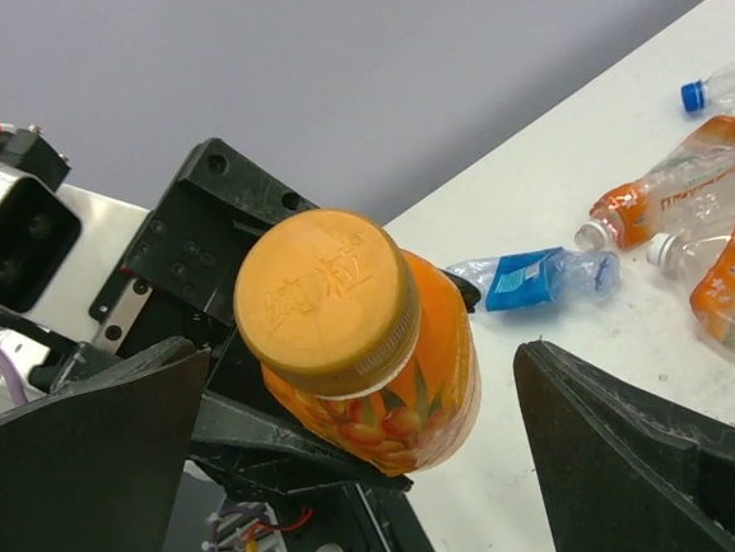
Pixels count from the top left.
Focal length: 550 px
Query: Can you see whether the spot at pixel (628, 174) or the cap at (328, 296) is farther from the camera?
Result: the spot at pixel (628, 174)
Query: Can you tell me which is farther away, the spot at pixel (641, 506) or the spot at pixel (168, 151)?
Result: the spot at pixel (168, 151)
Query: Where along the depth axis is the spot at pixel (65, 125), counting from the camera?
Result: approximately 534 mm
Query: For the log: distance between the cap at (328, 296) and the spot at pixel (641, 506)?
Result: approximately 64 mm
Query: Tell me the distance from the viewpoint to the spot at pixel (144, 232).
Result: approximately 208 mm
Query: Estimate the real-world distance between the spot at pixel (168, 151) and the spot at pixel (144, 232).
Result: approximately 420 mm
